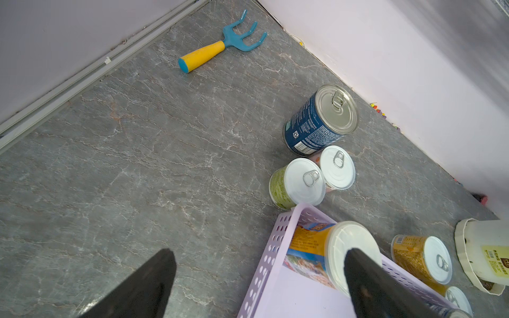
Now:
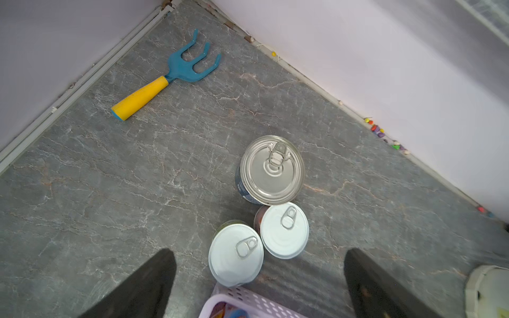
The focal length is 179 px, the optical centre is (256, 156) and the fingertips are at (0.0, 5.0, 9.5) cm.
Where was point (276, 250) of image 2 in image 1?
[333, 183]
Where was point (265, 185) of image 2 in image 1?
[332, 120]
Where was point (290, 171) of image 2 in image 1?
[347, 113]
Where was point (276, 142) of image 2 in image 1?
[335, 90]
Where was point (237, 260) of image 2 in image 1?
[305, 187]
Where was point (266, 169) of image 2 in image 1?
[332, 107]
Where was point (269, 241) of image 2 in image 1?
[327, 175]
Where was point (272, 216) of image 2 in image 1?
[326, 156]
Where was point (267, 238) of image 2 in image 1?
[325, 172]
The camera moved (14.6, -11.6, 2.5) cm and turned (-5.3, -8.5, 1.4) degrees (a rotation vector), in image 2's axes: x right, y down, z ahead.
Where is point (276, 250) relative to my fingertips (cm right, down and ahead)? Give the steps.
Match in image 1: (333, 183)
Lens distortion: small
Without the rotation = (333, 183) rotated by (5.3, 8.5, -1.4) degrees = (366, 165)
Shift in x = 366 − 276 = 90 px
Pixels from centre = 366 − 256 = 110 px
Depth = (focal length × move right − pixels from centre × move ahead) / shift = (179 × 14.6 − 110 × 2.5) / 90 = (2613.4 − 275) / 90 = 2338.4 / 90 = 26.0 cm
Right of the camera ≈ 3.0 cm
Down from the camera ≈ 12.8 cm
From the fingertips = (right, down, depth) − fingertips = (3.0, 12.8, 26.0) − (0.0, 5.0, 9.5) = (3.0, 7.8, 16.5) cm
Would closing now pinch that exact spot? no
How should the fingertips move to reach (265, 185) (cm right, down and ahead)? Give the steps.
Match in image 1: (332, 120)
Lens distortion: small
Without the rotation = (332, 120) rotated by (5.3, 8.5, -1.4) degrees = (367, 96)
Shift in x = 367 − 265 = 102 px
Pixels from centre = 367 − 256 = 111 px
Depth = (focal length × move right − pixels from centre × move ahead) / shift = (179 × 14.6 − 111 × 2.5) / 102 = (2613.4 − 277.5) / 102 = 2335.9 / 102 = 22.9 cm
Right of the camera ≈ 1.2 cm
Down from the camera ≈ 3.5 cm
From the fingertips = (right, down, depth) − fingertips = (1.2, 3.5, 22.9) − (0.0, 5.0, 9.5) = (1.2, -1.5, 13.4) cm
Would closing now pinch that exact spot? no
